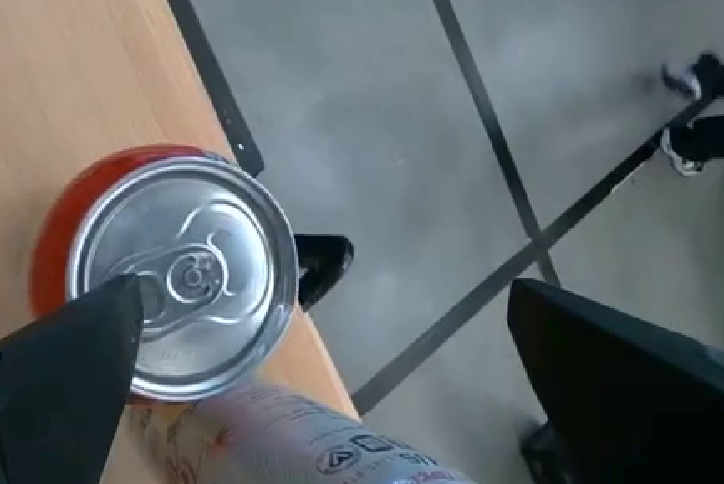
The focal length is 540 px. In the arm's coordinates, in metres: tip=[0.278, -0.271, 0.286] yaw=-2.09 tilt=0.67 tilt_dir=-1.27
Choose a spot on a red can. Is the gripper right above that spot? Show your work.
Red can: pixel (174, 275)
Going straight down, the gripper lands at: (284, 291)
Offset right in the image ≈ -0.027 m
Offset up in the image ≈ 0.004 m
Image right, in the arm's axes = (cos(yaw), sin(yaw)) = (cos(-2.09), sin(-2.09)) = (-0.496, -0.868)
Image up, in the arm's axes = (-sin(yaw), cos(yaw)) = (0.868, -0.496)
Move = offset right × image right + offset up × image up = -0.027 × (-0.496, -0.868) + 0.004 × (0.868, -0.496) = (0.017, 0.021) m
New position = tip + move = (0.278, -0.271) + (0.017, 0.021) = (0.295, -0.250) m
Distance to move = √(0.017² + 0.021²) = 0.027 m
Lined up (within 0.02 m)? 0.027 ≥ 0.02, so no
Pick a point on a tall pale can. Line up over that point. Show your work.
Tall pale can: pixel (295, 447)
Going straight down, the gripper lands at: (284, 291)
Offset right in the image ≈ 0.008 m
Offset up in the image ≈ -0.040 m
Image right, in the arm's axes = (cos(yaw), sin(yaw)) = (cos(-2.09), sin(-2.09)) = (-0.496, -0.868)
Image up, in the arm's axes = (-sin(yaw), cos(yaw)) = (0.868, -0.496)
Move = offset right × image right + offset up × image up = 0.008 × (-0.496, -0.868) + (-0.040) × (0.868, -0.496) = (-0.039, 0.013) m
New position = tip + move = (0.278, -0.271) + (-0.039, 0.013) = (0.239, -0.258) m
Distance to move = √((-0.039)² + 0.013²) = 0.041 m
Lined up already (within 0.02 m)? 0.041 ≥ 0.02, so no
